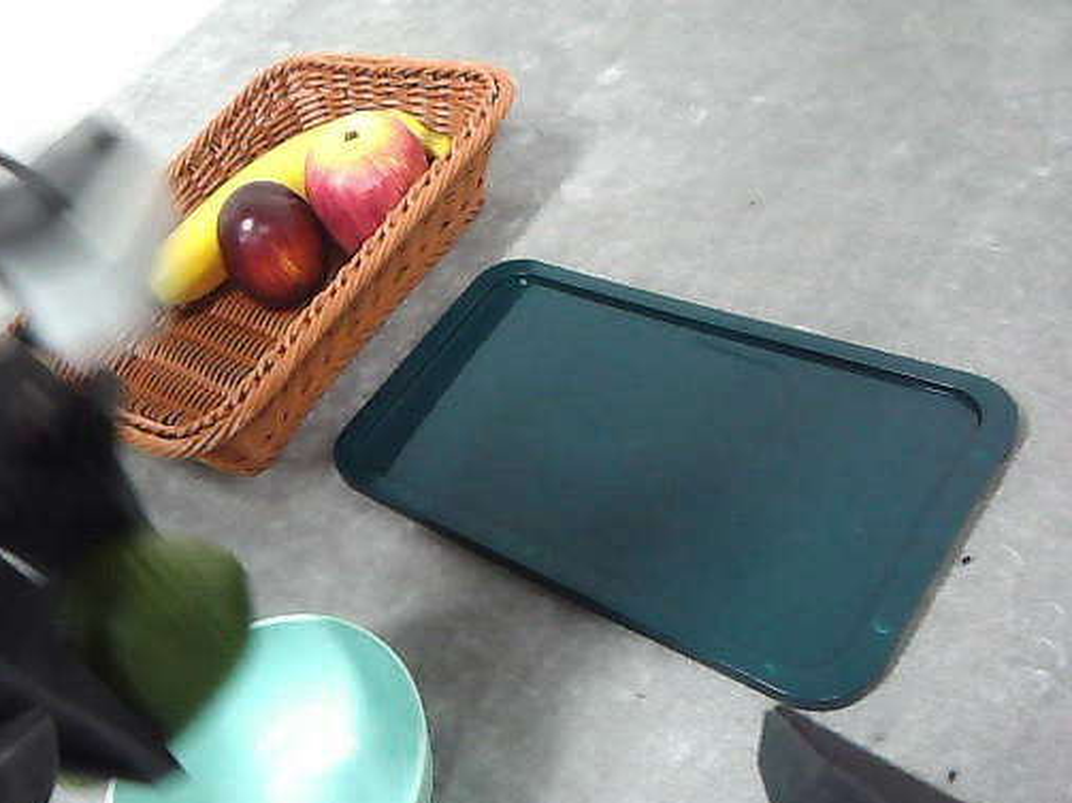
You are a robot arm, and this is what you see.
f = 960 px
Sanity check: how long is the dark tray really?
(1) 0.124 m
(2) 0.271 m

(2)

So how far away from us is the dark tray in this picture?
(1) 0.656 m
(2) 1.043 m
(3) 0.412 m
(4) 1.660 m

(3)

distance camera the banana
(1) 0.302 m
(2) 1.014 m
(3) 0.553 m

(3)

